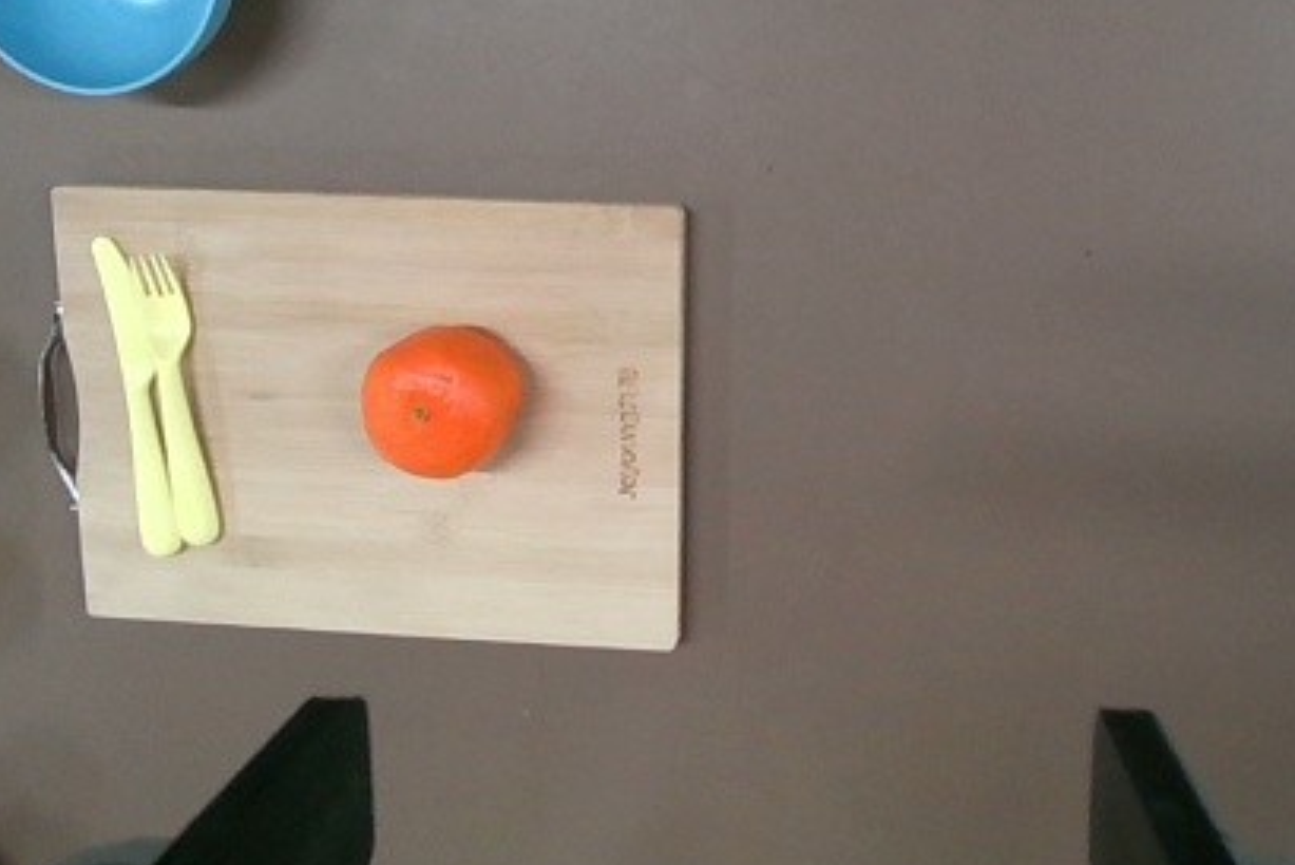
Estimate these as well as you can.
The orange at (444, 391) — how wide is it in reality?
Roughly 0.076 m
I'm about to grab the wooden cutting board. How wide is it?
Roughly 0.326 m
Find the distance between the orange at (444, 391) and the camera.
Roughly 0.583 m
What's the as-the-crow-flies distance from the wooden cutting board at (552, 549) to the orange at (444, 391)?
Roughly 0.118 m
